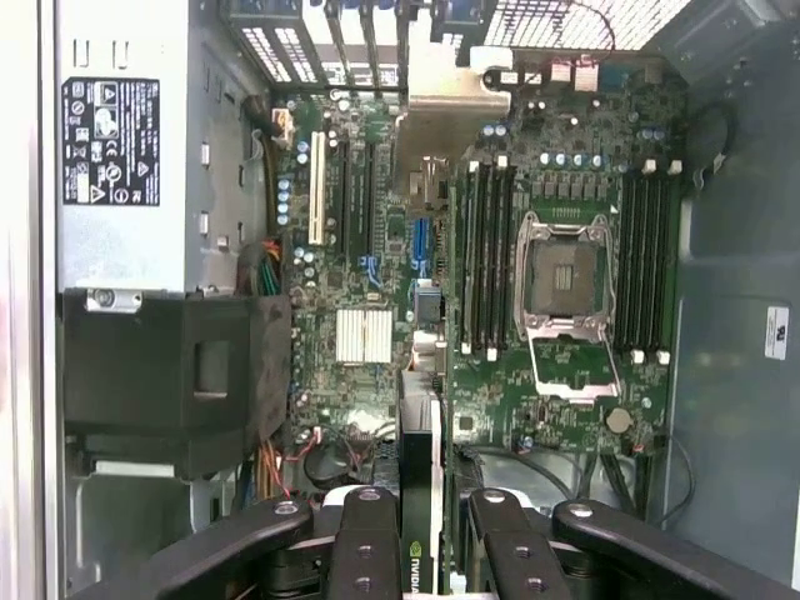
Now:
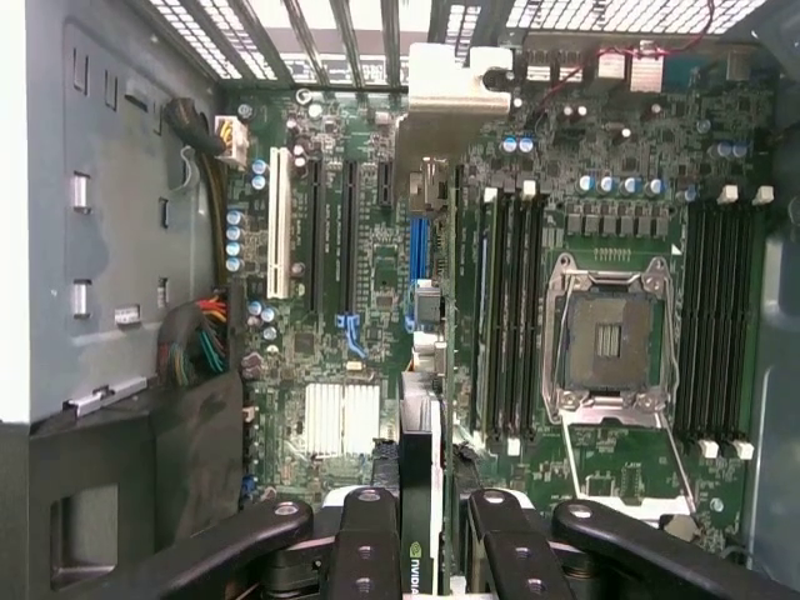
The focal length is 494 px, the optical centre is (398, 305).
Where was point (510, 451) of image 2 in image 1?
[489, 358]
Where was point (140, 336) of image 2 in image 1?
[229, 259]
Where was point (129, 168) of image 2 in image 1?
[225, 142]
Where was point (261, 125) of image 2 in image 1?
[303, 116]
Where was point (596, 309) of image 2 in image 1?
[554, 253]
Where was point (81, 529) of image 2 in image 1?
[207, 368]
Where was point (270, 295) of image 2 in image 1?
[311, 241]
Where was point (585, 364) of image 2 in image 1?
[546, 295]
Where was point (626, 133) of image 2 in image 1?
[574, 121]
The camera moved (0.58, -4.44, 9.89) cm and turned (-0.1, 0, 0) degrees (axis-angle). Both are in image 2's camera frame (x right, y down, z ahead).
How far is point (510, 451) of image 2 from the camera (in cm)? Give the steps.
Same point in image 1: (489, 358)
Lens distortion: small
Without the rotation = (489, 358) rotated by (0.1, 0, 0) degrees = (489, 357)
Disparity in y = 357 - 451 = -94 px
Pixels from centre = 357 - 305 = 52 px
Depth = (focal length · move down - pixels from centre · move ahead) / disparity = (494 · (-4.44) - 52 · 9.89) / (-94) = (-2193.36 - 514.28) / (-94) = -2707.64 / (-94) = 28.8 cm
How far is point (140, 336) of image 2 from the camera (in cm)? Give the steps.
Same point in image 1: (229, 259)
Lens distortion: small
Without the rotation = (229, 259) rotated by (0.1, 0, 0) degrees = (229, 258)
Disparity in x = 229 - 140 = 89 px
Pixels from centre = 229 - 398 = -169 px
Depth = (focal length · move right - pixels from centre · move ahead) / disparity = (494 · 0.58 - (-169) · 9.89) / 89 = (286.52 - (-1671.41)) / 89 = 1957.93 / 89 = 22.0 cm
